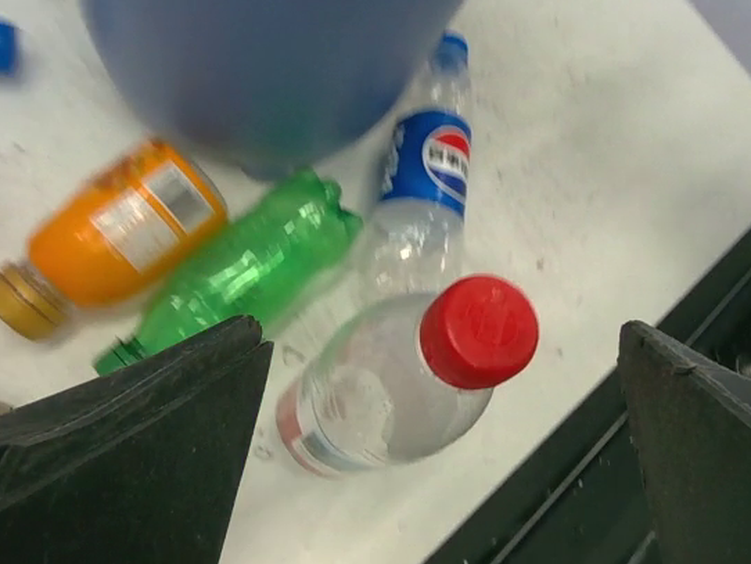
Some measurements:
If this photo were printed and then turned round through a full circle, which side would the orange bottle located at 146,212 be on, right or left?
[A] left
[B] right
A
Suppose the image is mirrored across its vertical midline. Is the orange bottle located at 146,212 then left or right of centre?
[A] left
[B] right
B
Which border of the image, right or left, is nearer to the green bottle located at 248,272?
[A] left
[B] right
A
